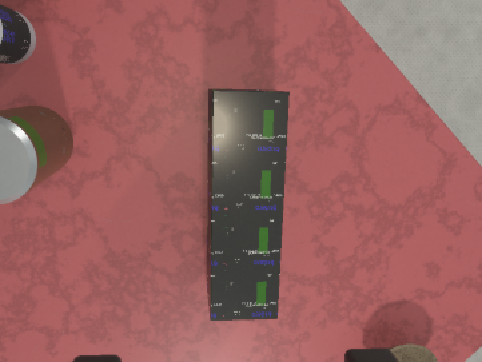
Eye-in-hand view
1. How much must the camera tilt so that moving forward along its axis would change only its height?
14 degrees.
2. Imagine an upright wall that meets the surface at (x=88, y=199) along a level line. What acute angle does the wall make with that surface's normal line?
0 degrees.
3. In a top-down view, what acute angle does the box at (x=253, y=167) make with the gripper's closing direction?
88 degrees.
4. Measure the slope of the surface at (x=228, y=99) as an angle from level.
0 degrees.
